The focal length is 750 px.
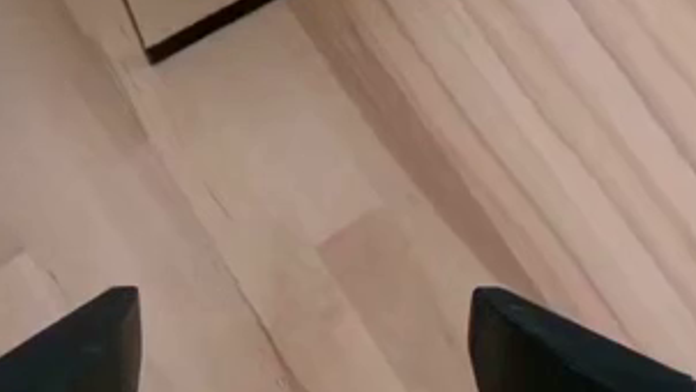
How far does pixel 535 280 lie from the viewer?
17.16 inches

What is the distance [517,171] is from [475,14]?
9.7 cm

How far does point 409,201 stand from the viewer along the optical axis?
0.435m

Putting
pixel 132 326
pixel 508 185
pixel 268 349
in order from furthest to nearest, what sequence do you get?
1. pixel 508 185
2. pixel 268 349
3. pixel 132 326

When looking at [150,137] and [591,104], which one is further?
[591,104]

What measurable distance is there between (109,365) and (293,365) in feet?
1.102

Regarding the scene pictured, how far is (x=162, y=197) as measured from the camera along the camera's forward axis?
0.419 m

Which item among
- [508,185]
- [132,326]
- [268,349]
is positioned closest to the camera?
[132,326]

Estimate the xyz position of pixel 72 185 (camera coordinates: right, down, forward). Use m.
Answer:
(-0.158, -0.006, 0.414)

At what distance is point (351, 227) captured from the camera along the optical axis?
0.429 m

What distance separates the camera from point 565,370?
84 millimetres

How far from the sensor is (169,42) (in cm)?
43.2

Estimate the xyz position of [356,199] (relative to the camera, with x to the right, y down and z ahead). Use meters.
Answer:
(0.003, 0.002, 0.432)

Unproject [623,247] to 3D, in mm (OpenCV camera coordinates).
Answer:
(152, 29, 445)

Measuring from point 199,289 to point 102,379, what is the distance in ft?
1.105

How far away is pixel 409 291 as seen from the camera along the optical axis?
426 mm

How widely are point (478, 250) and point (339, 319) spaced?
0.087 meters

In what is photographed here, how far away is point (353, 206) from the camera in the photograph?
0.431 metres

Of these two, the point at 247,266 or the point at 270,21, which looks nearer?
the point at 247,266

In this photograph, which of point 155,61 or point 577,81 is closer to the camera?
point 155,61

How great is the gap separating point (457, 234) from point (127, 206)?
0.613ft

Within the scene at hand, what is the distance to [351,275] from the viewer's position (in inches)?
16.70
